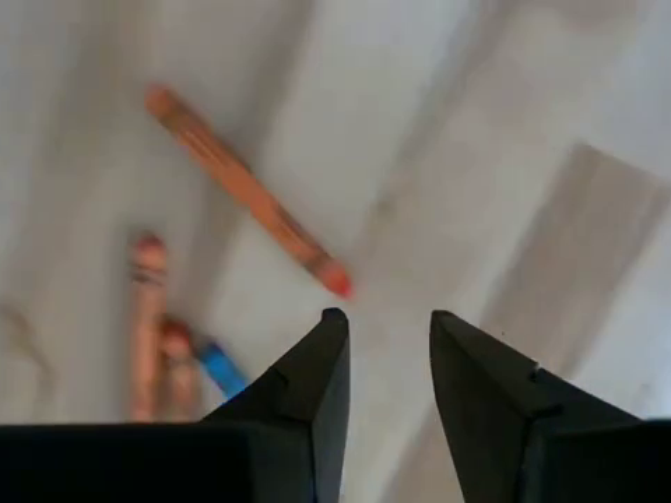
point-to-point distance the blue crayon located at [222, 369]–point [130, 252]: 5.1 centimeters
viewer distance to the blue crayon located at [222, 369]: 16.2 centimeters
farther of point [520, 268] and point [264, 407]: point [520, 268]
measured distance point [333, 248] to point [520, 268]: 6.5 centimeters
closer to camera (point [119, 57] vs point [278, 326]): point [119, 57]
